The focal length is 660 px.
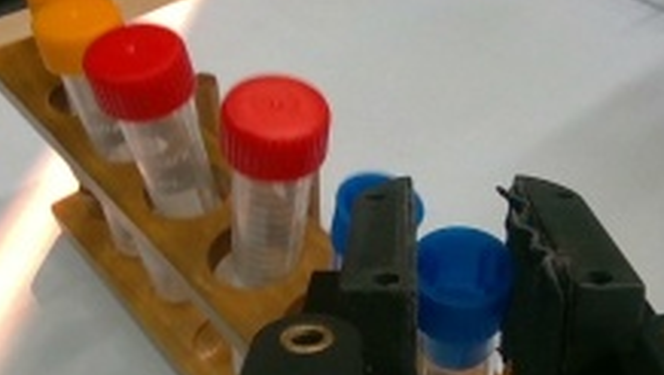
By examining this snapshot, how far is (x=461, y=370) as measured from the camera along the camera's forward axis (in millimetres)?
98

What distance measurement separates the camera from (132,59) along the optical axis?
5.54 inches

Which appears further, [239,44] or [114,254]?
[239,44]

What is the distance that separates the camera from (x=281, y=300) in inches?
6.02

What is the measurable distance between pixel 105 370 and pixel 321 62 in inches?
8.24

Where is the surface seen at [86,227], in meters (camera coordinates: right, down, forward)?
(-0.096, 0.016, 0.270)

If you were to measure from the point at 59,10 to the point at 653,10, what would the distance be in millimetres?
373

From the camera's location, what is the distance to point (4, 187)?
1.032ft

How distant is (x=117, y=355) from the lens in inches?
9.65

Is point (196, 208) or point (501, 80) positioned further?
point (501, 80)

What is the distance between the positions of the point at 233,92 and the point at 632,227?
0.213 metres

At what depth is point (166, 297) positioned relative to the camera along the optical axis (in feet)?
0.770

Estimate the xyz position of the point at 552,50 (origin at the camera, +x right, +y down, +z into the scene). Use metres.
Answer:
(0.131, -0.081, 0.384)

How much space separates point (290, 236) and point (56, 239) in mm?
177

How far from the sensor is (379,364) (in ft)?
0.249

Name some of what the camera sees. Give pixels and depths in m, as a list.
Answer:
- blue-capped tube (461, 339): 0.093 m

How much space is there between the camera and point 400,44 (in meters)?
0.393

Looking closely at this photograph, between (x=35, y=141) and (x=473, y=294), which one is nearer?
(x=473, y=294)
